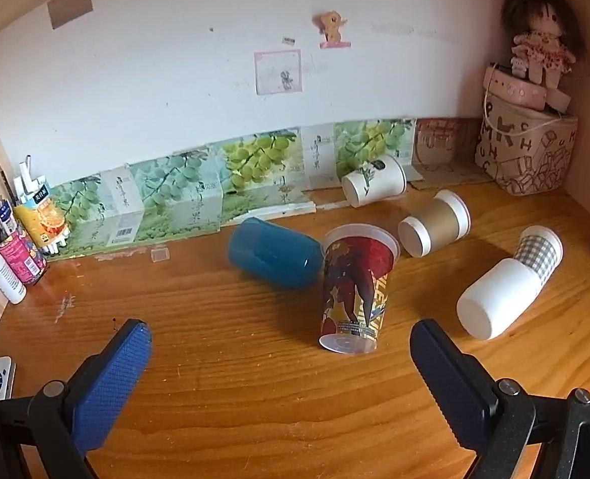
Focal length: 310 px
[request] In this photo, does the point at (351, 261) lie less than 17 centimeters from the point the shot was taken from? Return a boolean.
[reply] False
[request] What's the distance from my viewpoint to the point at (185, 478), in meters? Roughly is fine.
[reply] 0.20 meters
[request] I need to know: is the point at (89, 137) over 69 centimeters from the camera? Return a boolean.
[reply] False
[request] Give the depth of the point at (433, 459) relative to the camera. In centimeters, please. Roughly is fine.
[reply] 20 centimeters
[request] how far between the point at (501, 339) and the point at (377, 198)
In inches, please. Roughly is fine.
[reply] 11 inches
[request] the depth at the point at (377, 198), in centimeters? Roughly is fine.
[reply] 46 centimeters
